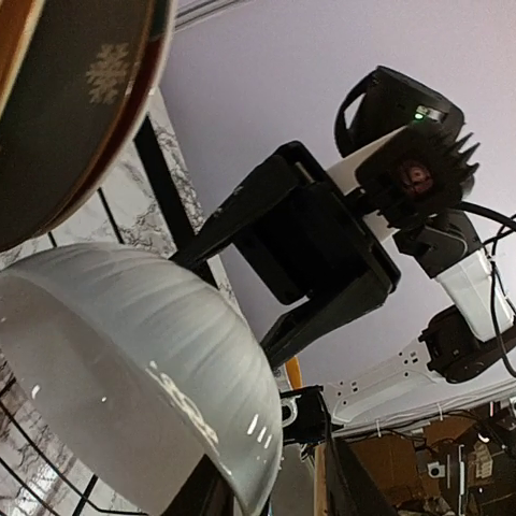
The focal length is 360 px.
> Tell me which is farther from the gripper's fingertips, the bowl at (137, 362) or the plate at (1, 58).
The plate.
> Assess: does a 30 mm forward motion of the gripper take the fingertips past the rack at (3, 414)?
No.
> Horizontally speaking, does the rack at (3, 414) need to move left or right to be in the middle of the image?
Right.
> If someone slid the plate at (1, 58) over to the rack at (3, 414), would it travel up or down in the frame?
Down.
